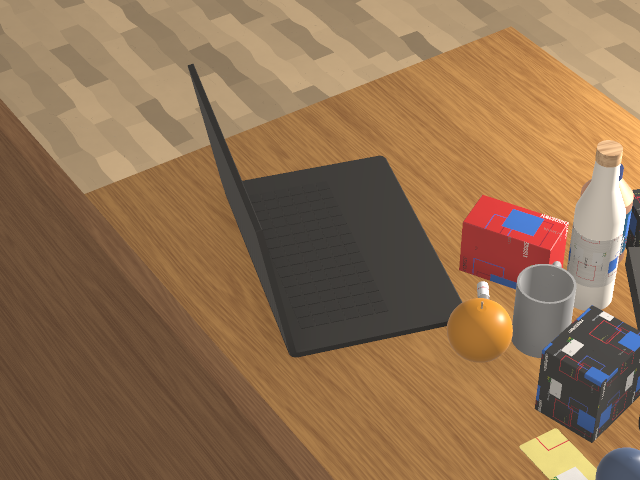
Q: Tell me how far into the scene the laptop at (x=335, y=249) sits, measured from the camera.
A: 2.04 m.
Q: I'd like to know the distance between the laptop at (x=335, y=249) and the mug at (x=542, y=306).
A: 0.31 m.
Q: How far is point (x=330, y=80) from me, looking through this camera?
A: 3.62 m.
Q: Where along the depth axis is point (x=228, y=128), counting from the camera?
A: 3.48 m.
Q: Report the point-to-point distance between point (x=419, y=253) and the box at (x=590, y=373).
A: 0.35 m.
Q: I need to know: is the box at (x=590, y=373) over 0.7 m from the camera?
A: Yes.
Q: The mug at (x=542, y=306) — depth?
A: 1.86 m.
